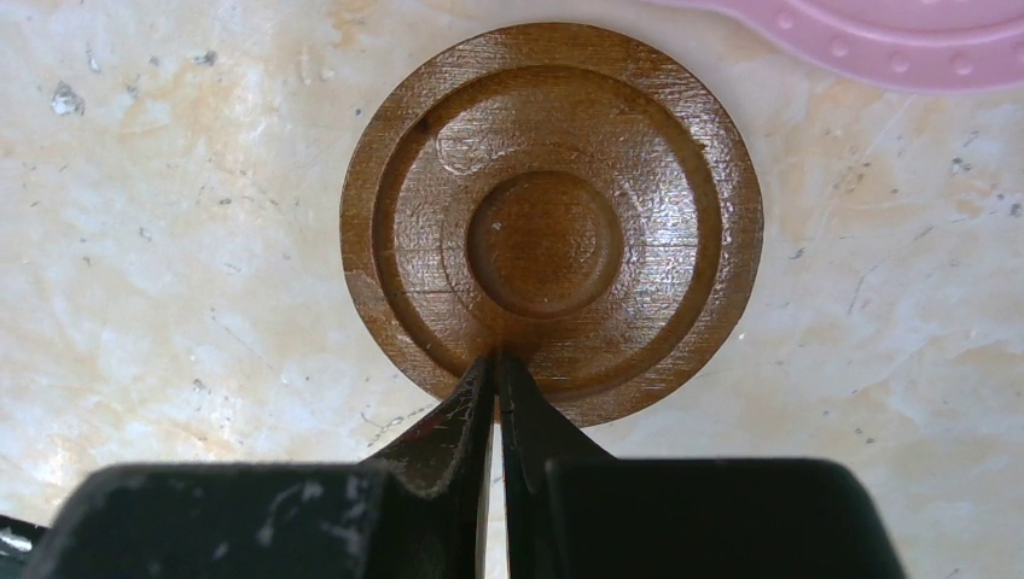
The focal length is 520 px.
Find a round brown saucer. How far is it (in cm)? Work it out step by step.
Position in the image: (552, 193)
Edge pixels: (347, 177), (758, 261)
Apparent span = sqrt((758 - 347)^2 + (261 - 177)^2) = 419 px
Physical span: about 11.4 cm
Depth = focal length * physical span / apparent span = 520 * 11.4 / 419 = 14.1 cm
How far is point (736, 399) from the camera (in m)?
0.16
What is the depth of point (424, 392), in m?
0.17
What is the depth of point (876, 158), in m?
0.13
